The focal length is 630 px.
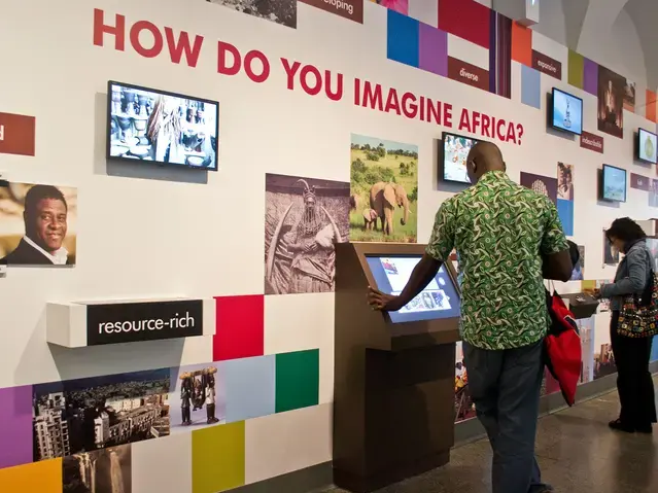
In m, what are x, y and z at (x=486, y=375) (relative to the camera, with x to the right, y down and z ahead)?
(0.67, 0.55, 2.66)

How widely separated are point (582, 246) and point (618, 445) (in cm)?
204

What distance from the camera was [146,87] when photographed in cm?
264

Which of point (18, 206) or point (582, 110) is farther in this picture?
point (582, 110)

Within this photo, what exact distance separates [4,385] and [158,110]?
1.25 metres

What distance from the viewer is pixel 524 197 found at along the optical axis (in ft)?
8.54

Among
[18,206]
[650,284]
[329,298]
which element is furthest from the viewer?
[650,284]

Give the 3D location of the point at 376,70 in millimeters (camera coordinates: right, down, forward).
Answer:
(282, -1047, 3720)

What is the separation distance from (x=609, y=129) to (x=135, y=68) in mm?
5028

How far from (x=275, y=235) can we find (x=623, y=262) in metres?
2.91

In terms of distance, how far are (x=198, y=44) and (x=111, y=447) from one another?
1.82 meters

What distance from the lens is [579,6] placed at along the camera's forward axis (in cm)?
604

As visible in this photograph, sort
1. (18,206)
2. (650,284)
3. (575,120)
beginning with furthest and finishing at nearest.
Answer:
(575,120) > (650,284) > (18,206)

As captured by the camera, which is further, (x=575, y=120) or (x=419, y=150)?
(x=575, y=120)

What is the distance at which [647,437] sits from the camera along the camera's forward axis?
4493mm

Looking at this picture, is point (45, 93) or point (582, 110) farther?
point (582, 110)

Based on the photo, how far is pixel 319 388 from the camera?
342 centimetres

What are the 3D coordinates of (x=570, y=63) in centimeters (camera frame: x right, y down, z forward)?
(216, -164, 559)

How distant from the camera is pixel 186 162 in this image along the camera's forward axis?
277cm

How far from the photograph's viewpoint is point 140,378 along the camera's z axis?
270cm

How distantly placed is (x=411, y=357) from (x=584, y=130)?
3.39 meters

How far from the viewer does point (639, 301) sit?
15.0 ft

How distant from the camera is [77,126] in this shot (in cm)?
251
